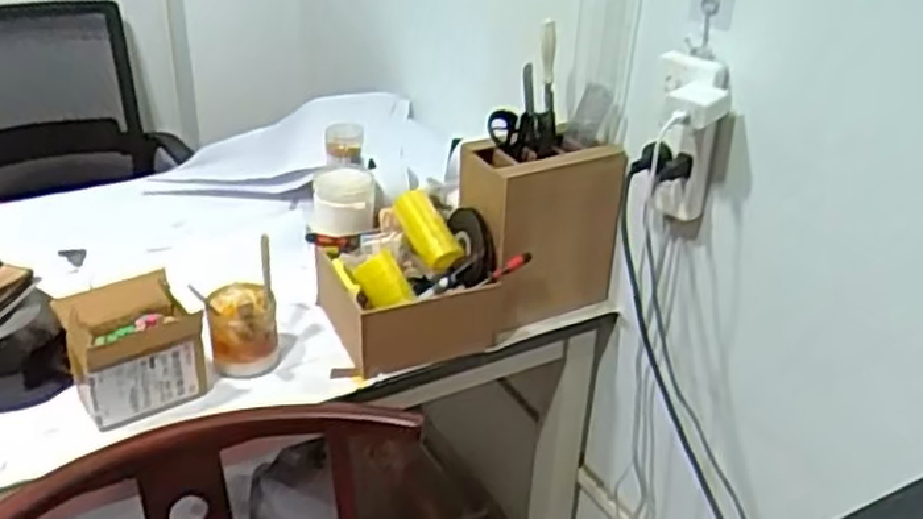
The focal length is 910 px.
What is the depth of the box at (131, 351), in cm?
107.4
